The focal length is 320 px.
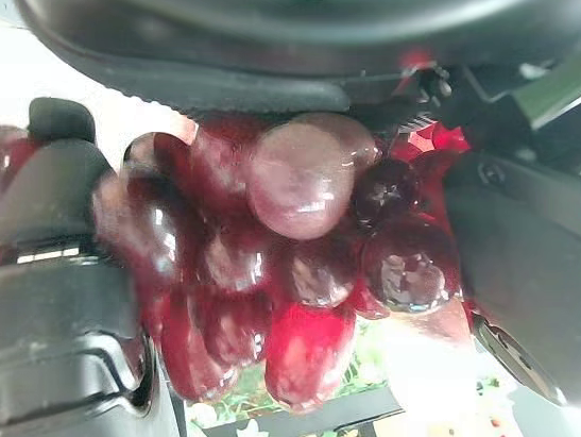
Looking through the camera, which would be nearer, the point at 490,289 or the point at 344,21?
the point at 344,21

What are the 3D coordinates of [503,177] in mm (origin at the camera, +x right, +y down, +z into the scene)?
(40, -8, 58)

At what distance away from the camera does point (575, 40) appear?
47 mm

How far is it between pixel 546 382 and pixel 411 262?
0.135ft

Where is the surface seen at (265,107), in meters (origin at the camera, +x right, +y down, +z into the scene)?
(-0.005, -0.022, 0.066)

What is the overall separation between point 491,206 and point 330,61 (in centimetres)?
4.2

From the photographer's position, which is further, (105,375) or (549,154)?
(105,375)

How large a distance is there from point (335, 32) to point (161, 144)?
53 mm

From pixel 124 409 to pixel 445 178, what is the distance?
95mm

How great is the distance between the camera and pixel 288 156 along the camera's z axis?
0.239 ft

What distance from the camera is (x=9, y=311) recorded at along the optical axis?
2.81 inches

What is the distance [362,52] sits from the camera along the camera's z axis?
2.03 inches

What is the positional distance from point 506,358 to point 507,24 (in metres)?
0.08

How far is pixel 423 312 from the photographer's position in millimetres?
76

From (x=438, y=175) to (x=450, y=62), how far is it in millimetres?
29

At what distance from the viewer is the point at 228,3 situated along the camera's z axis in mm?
47

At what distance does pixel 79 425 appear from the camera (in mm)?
72

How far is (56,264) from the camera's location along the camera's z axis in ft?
0.25

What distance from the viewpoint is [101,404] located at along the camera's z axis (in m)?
0.07

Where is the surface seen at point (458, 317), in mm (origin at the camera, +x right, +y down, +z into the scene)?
(48, 28, 89)

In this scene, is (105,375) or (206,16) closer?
(206,16)
